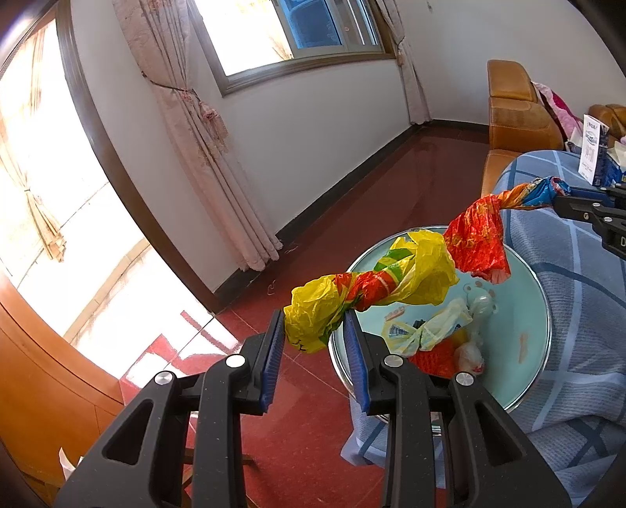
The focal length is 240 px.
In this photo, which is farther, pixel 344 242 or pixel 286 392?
pixel 344 242

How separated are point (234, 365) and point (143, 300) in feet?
6.27

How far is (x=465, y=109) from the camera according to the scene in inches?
68.87

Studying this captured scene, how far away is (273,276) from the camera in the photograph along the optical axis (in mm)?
1220

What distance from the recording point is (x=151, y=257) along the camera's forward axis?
1.97 meters

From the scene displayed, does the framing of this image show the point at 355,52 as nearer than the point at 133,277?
Yes

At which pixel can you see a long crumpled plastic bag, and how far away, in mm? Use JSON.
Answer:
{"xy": [415, 270], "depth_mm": 117}

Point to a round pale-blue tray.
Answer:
[520,313]

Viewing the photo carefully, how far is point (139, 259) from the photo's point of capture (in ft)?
6.75

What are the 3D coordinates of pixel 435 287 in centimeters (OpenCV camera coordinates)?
(6.8, 1.7, 12.2)

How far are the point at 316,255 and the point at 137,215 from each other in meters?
0.87

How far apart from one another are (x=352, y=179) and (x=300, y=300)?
64.26 inches

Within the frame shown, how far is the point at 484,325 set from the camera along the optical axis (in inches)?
10.36

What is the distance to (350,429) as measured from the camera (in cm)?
61.3

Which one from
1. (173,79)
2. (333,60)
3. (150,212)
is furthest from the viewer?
(333,60)

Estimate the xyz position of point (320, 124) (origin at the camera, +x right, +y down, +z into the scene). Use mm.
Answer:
(43, -781, 1272)

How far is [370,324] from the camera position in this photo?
311mm

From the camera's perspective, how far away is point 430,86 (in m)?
1.77

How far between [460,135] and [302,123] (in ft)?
6.02
